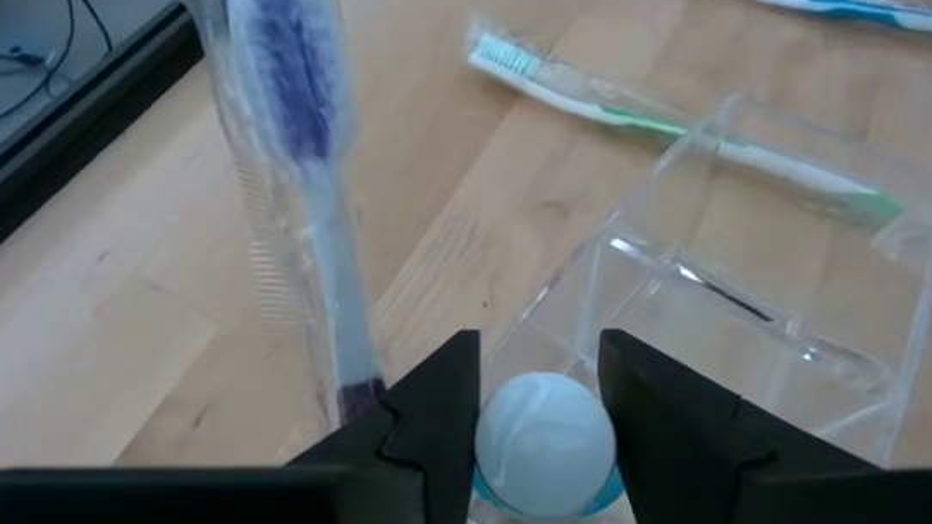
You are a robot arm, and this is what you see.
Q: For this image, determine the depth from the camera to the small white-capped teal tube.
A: 8.1 centimeters
